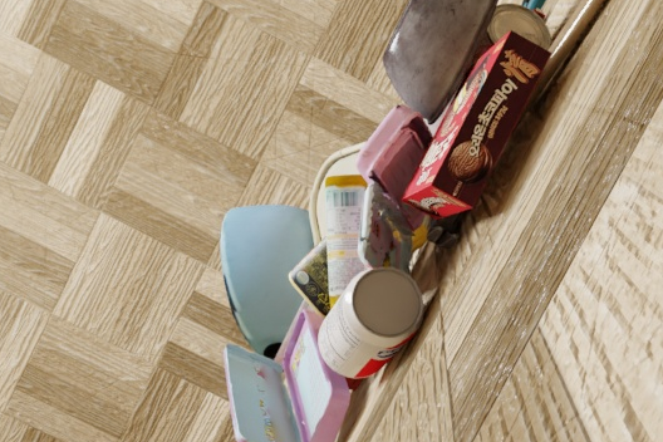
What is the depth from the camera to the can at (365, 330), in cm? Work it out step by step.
Opposite edges: (408, 273), (331, 370)
Real size parallel to the image plane ≈ 10.9 cm
Size in the image = √((408 - 331)² + (370 - 273)²) = 124 px
Focal length ≈ 1150 px
Depth = focal length · real size / size in the image = 1150 · 10.9 / 124 = 101.1 cm
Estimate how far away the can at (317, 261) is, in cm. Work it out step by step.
Opposite edges: (390, 216), (311, 305)
Real size parallel to the image plane ≈ 12.6 cm
Size in the image = √((390 - 311)² + (305 - 216)²) = 119 px
Depth = focal length · real size / size in the image = 1150 · 12.6 / 119 = 121.8 cm
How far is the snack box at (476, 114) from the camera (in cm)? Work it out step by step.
Opposite edges: (521, 35), (430, 214)
Real size parallel to the image plane ≈ 16.2 cm
Size in the image = √((521 - 430)² + (214 - 35)²) = 201 px
Depth = focal length · real size / size in the image = 1150 · 16.2 / 201 = 92.7 cm
